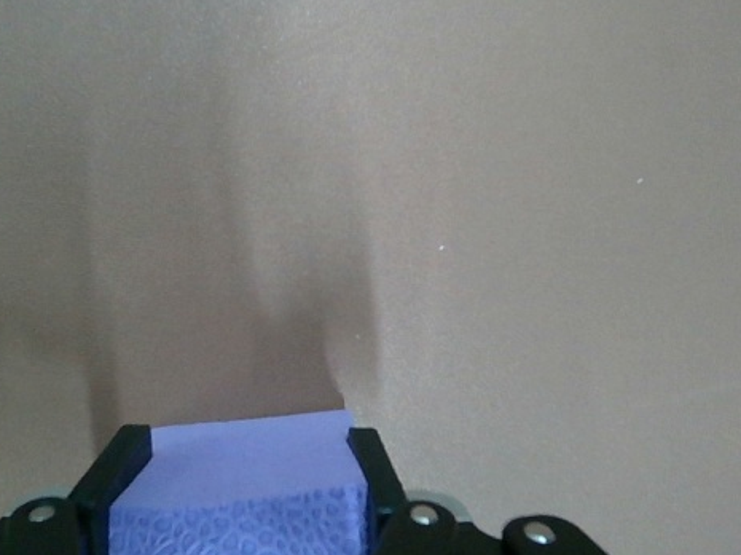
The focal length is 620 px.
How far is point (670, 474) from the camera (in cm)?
19.9
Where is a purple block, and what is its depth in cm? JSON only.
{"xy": [233, 527], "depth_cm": 12.2}
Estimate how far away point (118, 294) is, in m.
0.18
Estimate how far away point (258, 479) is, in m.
0.13
